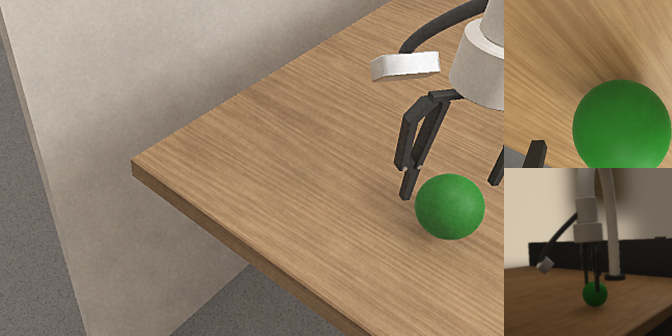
Q1. How far does the ball at pixel (x=621, y=126) lie from the point of view of this shot in millimeters? No need to be exact.
A1. About 101 millimeters.

Q2. depth from camera for the surface at (x=511, y=162)
Use millimeters. No need to be exact.
A2. About 2379 millimeters.

Q3. Estimate how far from the lens the surface at (x=554, y=165) is. Use millimeters. No need to be exact.
A3. About 261 millimeters.

Q4. In this picture, how far from the camera is the surface at (x=528, y=147) in millimeters? No need to be exact.
A4. About 228 millimeters.

Q5. Depth of the surface at (x=507, y=157) from the viewer in millimeters? No need to be exact.
A5. About 2275 millimeters.

